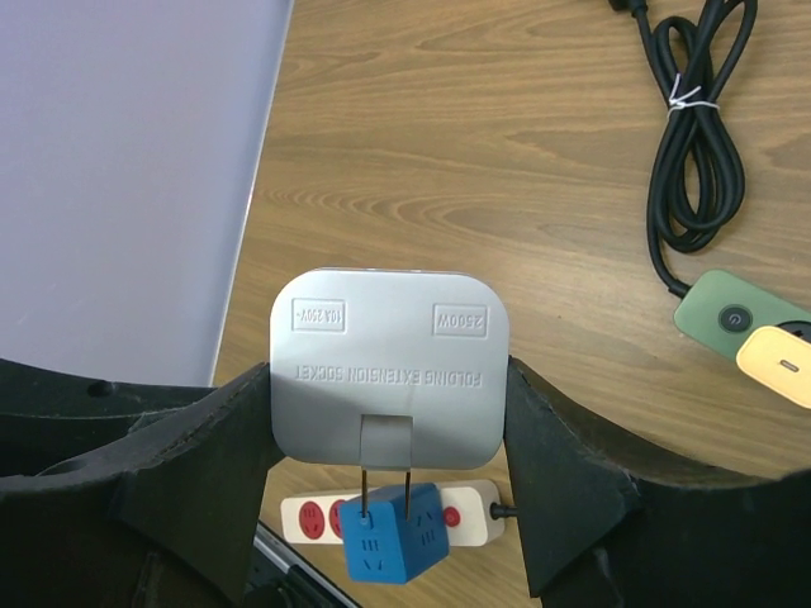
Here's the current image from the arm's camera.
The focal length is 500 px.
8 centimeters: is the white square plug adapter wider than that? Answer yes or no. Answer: no
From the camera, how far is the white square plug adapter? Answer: 13.1 centimeters
